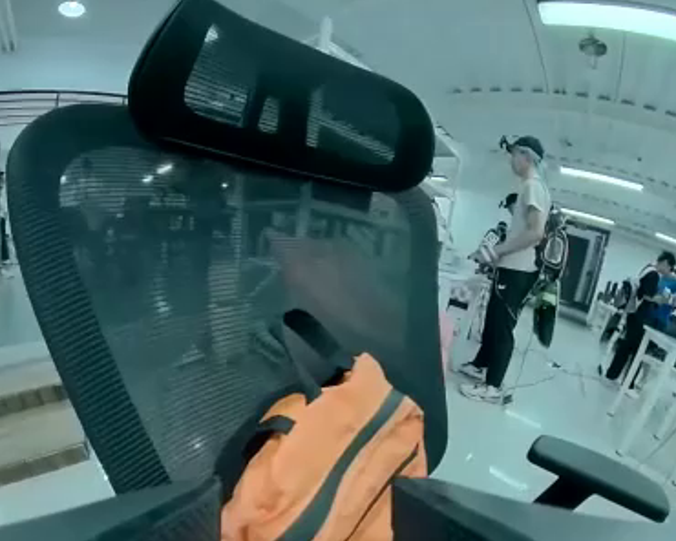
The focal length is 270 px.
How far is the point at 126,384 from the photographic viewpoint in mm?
153

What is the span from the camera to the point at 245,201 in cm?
26.5

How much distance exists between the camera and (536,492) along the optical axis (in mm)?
878

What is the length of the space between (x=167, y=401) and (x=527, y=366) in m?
3.111

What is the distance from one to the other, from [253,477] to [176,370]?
4.49 inches

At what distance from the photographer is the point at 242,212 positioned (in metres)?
0.260

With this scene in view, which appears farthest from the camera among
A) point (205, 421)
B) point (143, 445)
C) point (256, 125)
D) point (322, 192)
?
point (322, 192)

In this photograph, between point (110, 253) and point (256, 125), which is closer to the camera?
point (110, 253)

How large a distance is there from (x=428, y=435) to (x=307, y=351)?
0.283m

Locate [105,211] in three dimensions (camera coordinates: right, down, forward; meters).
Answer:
(-0.169, -0.055, 0.172)

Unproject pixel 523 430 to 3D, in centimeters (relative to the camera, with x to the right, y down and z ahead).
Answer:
(118.2, 90.7, 135.4)

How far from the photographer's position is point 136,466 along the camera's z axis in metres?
0.134

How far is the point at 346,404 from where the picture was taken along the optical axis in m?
0.172

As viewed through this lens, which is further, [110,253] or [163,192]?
[163,192]

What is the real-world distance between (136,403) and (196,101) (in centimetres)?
24.4

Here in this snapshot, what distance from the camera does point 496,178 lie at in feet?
15.483

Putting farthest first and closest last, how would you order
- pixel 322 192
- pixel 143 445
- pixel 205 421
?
pixel 322 192 → pixel 205 421 → pixel 143 445

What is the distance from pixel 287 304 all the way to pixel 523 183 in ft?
5.940

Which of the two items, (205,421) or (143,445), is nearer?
(143,445)

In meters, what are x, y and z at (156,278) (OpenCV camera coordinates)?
(-0.140, 0.000, 0.192)

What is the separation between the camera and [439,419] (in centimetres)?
37.4

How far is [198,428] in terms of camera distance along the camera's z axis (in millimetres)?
182

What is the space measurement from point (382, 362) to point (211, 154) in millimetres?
301
